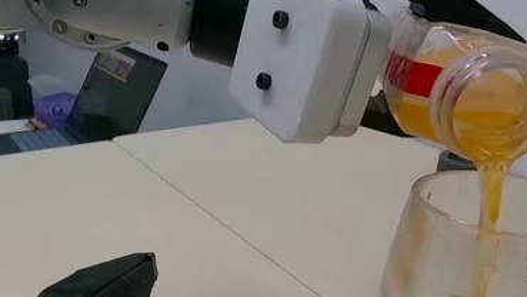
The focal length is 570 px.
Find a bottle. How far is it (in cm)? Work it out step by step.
Position in the image: (469, 89)
Edges: (452, 151), (483, 32)
Size in pixels = √((483 − 452)² + (151 − 32)²) = 123 px
Physical size ≈ 3.8 cm
Distance from the camera = focal length × physical size ÷ size in pixels = 570 × 3.8 ÷ 123 = 17.6 cm
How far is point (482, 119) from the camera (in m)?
0.168
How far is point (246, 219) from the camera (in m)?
0.548
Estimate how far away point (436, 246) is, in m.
0.172
